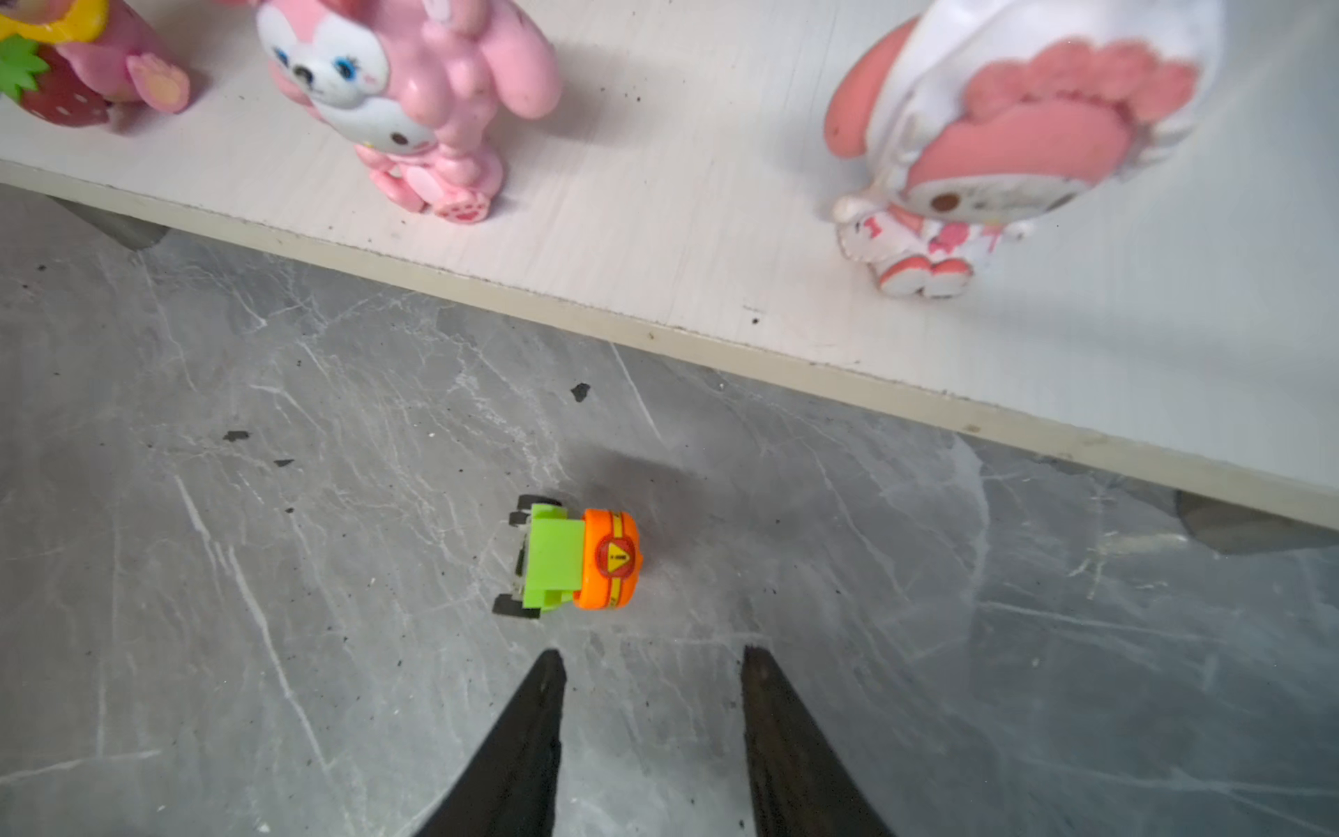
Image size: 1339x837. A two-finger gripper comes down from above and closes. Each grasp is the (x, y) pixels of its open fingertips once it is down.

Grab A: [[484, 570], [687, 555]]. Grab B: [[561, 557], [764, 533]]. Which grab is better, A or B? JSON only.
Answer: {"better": "A", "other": "finger_hits_object"}

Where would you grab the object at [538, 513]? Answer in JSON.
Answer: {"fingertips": [[584, 656], [586, 485]]}

